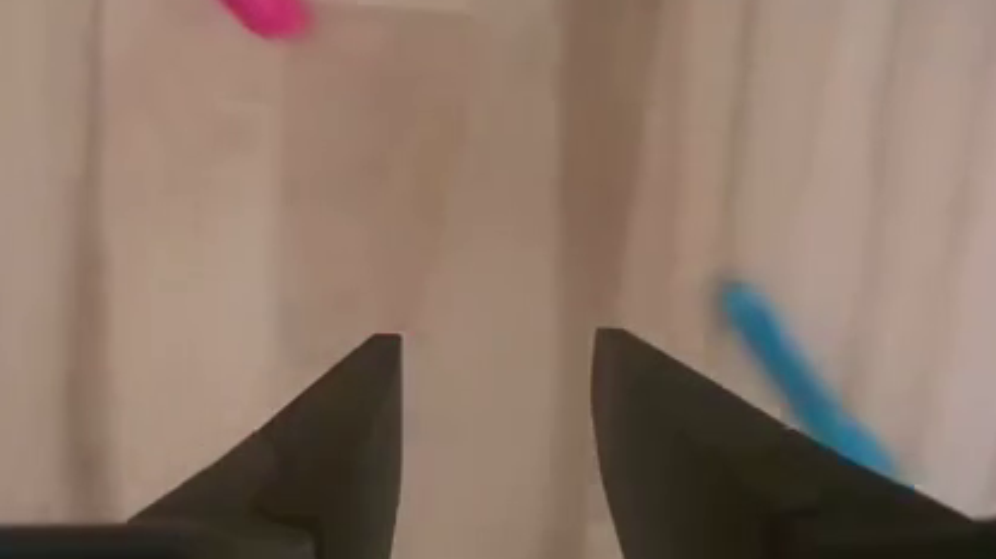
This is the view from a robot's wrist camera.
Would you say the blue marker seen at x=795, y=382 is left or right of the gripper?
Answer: Right.
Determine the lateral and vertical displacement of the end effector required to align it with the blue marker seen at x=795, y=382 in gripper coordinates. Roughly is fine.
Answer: 9 cm to the right / 6 cm down.
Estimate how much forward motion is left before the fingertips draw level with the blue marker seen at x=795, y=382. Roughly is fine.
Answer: 9 cm.
